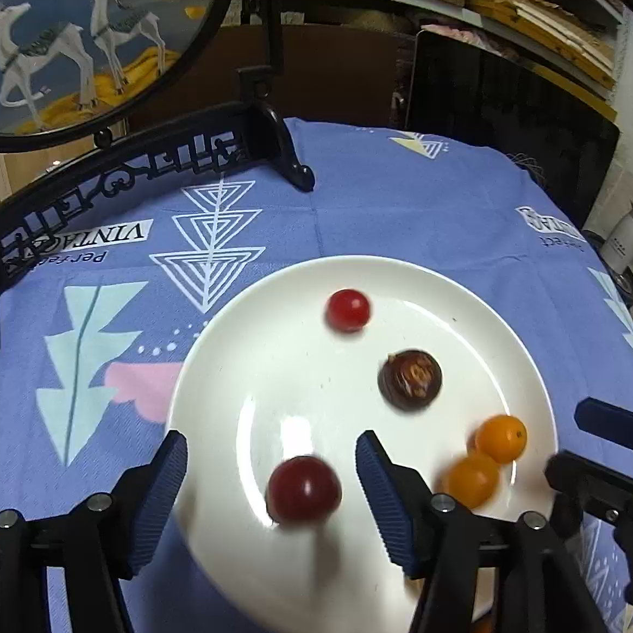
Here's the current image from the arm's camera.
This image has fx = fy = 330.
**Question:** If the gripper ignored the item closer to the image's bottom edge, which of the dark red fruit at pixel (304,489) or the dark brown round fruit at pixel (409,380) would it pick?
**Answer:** the dark brown round fruit

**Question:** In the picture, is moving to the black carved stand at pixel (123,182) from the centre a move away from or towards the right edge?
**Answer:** away from

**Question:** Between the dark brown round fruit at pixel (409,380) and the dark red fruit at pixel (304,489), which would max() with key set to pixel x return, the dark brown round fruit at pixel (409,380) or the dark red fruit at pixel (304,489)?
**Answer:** the dark brown round fruit

